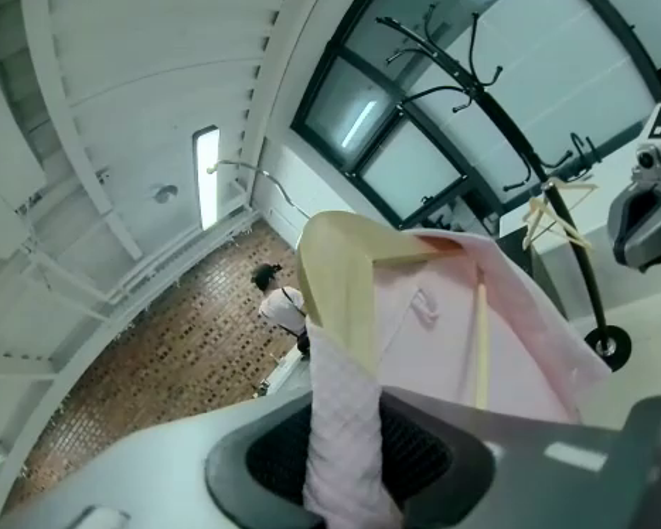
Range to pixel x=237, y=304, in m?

2.564

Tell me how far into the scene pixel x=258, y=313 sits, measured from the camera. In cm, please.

262.6

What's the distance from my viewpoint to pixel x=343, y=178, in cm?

221.3

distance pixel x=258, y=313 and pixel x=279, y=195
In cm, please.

151.9

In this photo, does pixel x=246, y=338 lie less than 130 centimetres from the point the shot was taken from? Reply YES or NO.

NO.

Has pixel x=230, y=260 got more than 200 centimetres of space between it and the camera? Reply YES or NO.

YES.

